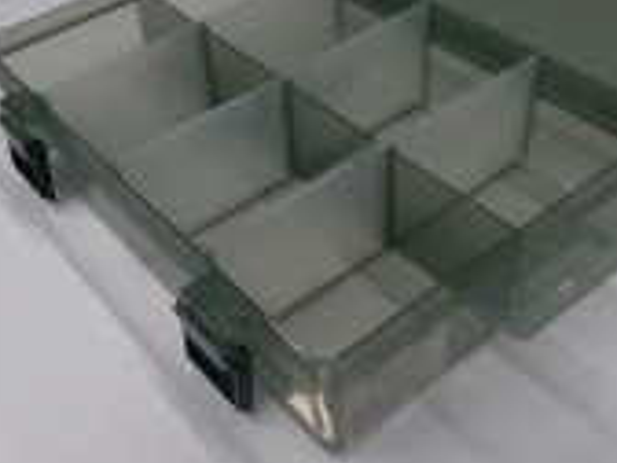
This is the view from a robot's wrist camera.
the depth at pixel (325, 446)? 0.205 m
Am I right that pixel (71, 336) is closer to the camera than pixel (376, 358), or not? nope
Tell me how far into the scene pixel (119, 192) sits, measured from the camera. 0.226 m
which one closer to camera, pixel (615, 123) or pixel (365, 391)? pixel (365, 391)
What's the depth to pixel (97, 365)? 0.231 m
